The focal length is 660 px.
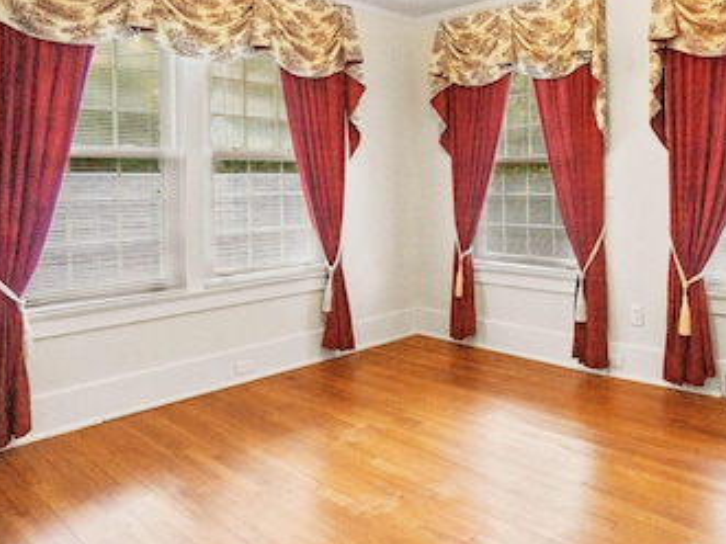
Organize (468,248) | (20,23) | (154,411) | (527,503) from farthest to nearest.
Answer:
1. (468,248)
2. (154,411)
3. (20,23)
4. (527,503)

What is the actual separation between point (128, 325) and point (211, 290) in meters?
0.49

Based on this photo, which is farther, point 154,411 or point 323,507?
point 154,411

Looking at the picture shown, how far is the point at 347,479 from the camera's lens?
3.04 meters

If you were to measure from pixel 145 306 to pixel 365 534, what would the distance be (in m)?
2.03

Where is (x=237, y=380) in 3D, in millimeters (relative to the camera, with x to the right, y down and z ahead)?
(-726, 647, 4406)

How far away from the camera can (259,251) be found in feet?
14.8

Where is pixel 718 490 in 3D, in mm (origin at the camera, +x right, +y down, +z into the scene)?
(1465, 904, 2604)

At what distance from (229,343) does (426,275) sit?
1672 mm

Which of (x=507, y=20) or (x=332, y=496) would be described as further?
(x=507, y=20)

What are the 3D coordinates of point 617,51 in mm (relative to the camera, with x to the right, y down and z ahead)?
(1578, -1371, 3773)

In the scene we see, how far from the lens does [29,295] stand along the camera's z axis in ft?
12.2

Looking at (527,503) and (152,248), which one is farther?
(152,248)

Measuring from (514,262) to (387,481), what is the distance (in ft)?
7.21

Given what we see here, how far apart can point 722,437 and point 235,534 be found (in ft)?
7.28

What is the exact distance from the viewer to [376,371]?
4471mm

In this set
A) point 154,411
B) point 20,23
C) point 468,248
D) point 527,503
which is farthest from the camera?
point 468,248

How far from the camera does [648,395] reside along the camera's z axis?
3662 mm

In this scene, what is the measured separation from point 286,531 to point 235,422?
117 centimetres

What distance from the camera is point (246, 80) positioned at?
4.33m

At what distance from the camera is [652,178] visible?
3.71 metres

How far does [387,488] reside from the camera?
2.93 m

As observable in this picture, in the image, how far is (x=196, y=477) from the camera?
320 cm
